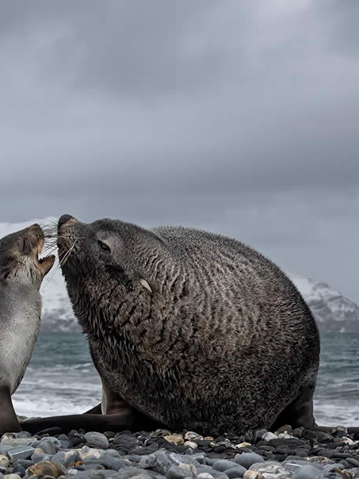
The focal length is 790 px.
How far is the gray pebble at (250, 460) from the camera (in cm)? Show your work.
Opposite edges: (236, 463), (261, 456)
True span ≈ 18.5 cm
Span in the image = √((261 - 236)² + (463 - 456)²) = 26 px
Depth = focal length × true span / span in the image = 790 × 18.5 / 26 = 562.1 cm
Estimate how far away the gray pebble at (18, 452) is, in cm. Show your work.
Opposite edges: (6, 453), (34, 450)
True span ≈ 19.3 cm
Span in the image = √((34 - 6)² + (453 - 450)²) = 28 px
Depth = focal length × true span / span in the image = 790 × 19.3 / 28 = 544.5 cm
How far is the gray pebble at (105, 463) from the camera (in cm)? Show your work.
Opposite edges: (86, 459), (124, 465)
True span ≈ 25.0 cm
Span in the image = √((124 - 86)² + (465 - 459)²) = 38 px
Depth = focal length × true span / span in the image = 790 × 25.0 / 38 = 519.7 cm
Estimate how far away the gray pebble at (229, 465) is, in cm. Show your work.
Opposite edges: (212, 468), (246, 468)
True span ≈ 22.4 cm
Span in the image = 246 - 212 = 34 px
Depth = focal length × true span / span in the image = 790 × 22.4 / 34 = 520.5 cm
